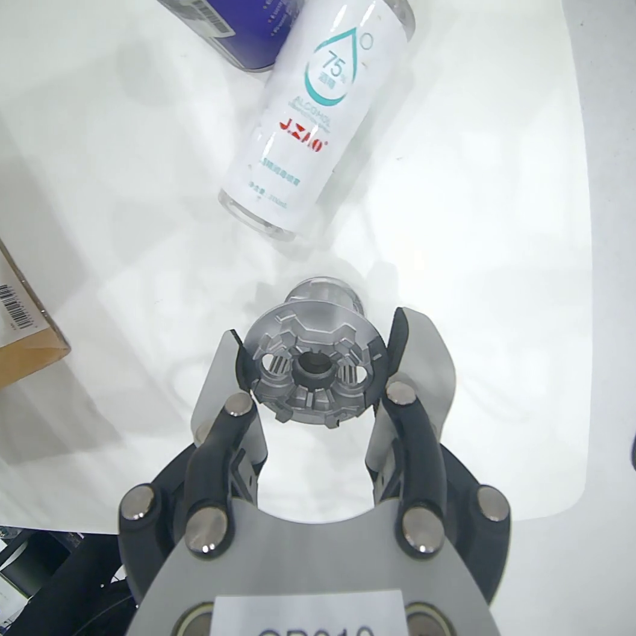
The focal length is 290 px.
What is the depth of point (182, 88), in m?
0.141
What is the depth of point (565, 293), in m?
0.146
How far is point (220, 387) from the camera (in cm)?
9.7
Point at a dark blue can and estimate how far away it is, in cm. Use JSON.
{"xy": [234, 31], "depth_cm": 9.6}
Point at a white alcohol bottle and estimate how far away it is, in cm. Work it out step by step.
Position in the image: (312, 114)
Opposite edges: (266, 83), (358, 128)
Apparent size = √((358 − 266)² + (128 − 83)²) = 102 px
Real size ≈ 3.9 cm
Depth = focal length × real size ÷ apparent size = 290 × 3.9 ÷ 102 = 11.1 cm
